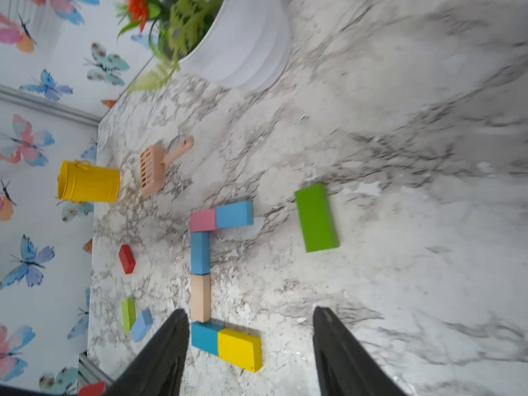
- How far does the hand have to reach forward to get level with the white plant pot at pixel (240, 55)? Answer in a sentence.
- Ignoring sideways offset, the white plant pot is ahead of the fingertips along the tool axis by 19.3 cm.
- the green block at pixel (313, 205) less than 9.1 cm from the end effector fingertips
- no
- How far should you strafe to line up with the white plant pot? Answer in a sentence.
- The off-center distance of the white plant pot from the gripper centerline is 0.7 cm to the left.
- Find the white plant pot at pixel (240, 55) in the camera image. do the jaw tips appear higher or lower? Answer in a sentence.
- The jaw tips are lower in the camera image.
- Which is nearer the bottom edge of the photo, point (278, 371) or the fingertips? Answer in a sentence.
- Point (278, 371) is closer to the bottom edge than the fingertips.
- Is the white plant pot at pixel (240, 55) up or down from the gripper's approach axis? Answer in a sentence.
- In the end effector's frame, pointing straight at the white plant pot at pixel (240, 55) requires the gripper to move up.
